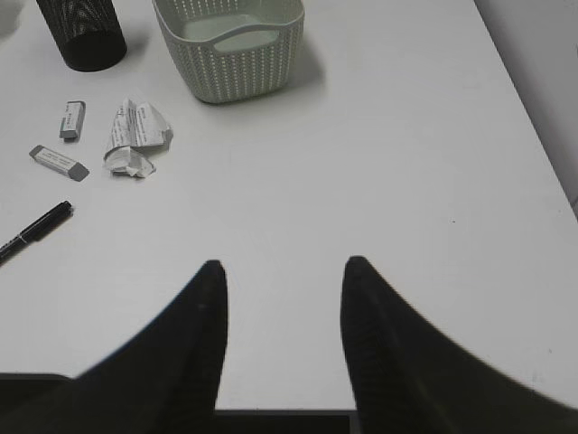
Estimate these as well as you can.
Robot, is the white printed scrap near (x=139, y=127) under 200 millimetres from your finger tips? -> no
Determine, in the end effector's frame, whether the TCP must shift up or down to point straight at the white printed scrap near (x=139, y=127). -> Move down.
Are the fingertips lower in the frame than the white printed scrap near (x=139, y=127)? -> Yes.
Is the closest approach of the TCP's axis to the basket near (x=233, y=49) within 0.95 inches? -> no
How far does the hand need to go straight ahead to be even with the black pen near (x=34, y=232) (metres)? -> 0.252 metres forward.
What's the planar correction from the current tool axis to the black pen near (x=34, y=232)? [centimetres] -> The gripper should go 21.7 centimetres left and 11.5 centimetres down.
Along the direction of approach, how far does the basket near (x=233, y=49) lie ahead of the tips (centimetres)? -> Roughly 40.8 centimetres ahead of the tips.
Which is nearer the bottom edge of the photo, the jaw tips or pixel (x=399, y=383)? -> Pixel (x=399, y=383) is nearer the bottom of the photo than the jaw tips.
